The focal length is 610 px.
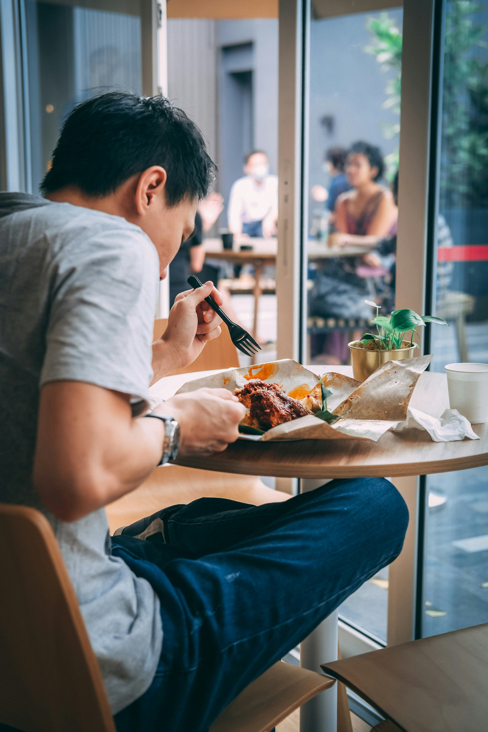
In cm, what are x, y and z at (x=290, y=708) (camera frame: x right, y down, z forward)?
(6, 47, 84)

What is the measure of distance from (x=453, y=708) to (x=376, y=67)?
319 cm

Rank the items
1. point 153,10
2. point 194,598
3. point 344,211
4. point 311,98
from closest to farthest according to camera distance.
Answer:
point 194,598, point 311,98, point 153,10, point 344,211

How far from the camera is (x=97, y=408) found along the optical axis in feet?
1.97

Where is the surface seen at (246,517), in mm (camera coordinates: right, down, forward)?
(4, 253, 1016)

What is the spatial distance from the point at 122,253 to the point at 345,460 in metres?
0.43

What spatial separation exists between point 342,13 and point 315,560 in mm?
1797

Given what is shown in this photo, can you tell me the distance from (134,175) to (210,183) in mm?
197

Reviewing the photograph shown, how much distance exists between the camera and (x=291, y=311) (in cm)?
202

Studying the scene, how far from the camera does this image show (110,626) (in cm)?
69

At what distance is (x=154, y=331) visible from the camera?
1739 mm

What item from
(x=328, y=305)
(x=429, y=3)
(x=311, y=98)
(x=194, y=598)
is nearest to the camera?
(x=194, y=598)

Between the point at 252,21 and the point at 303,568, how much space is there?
31.4 ft

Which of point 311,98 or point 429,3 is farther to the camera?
point 311,98

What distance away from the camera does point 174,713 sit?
73 centimetres

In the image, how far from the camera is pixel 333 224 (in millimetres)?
4250

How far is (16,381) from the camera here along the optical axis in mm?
677

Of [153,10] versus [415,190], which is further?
[153,10]

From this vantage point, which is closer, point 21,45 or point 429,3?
point 429,3

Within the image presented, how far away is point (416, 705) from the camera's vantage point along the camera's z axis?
815 mm

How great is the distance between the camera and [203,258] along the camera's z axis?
4363mm

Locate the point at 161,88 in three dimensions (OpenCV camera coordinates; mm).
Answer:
(-330, -1113, 2443)

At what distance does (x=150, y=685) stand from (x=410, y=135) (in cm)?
130
